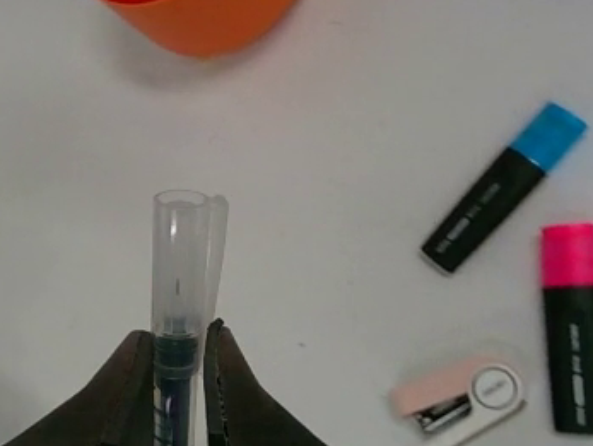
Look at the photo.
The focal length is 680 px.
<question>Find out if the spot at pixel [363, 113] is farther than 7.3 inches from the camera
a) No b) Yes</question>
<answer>b</answer>
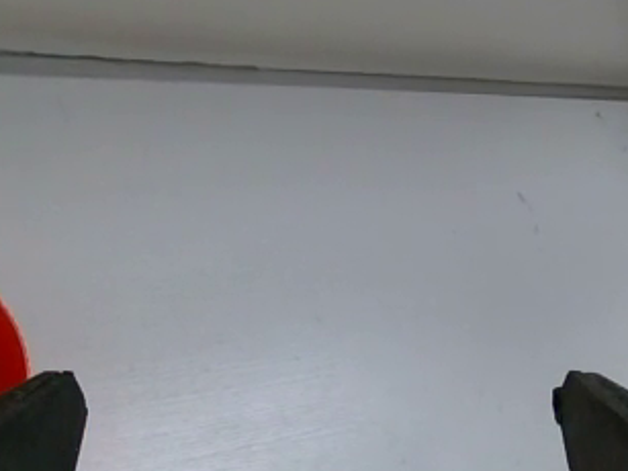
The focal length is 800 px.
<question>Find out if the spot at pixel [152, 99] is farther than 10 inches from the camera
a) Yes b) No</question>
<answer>a</answer>
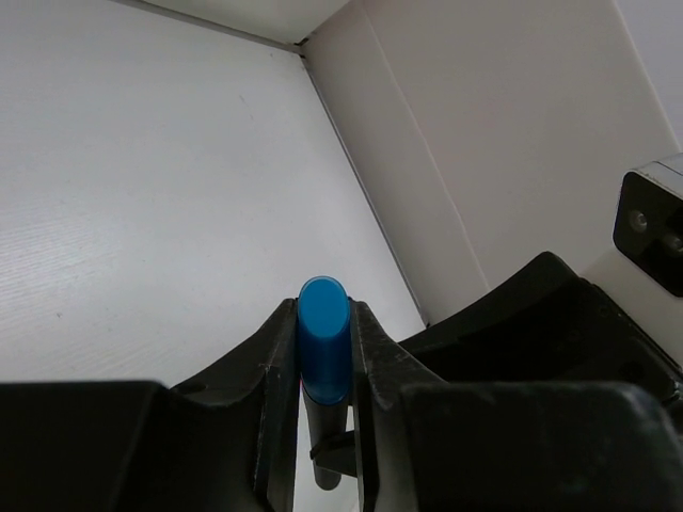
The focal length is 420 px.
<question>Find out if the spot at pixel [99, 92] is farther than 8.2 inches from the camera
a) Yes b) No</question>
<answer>a</answer>
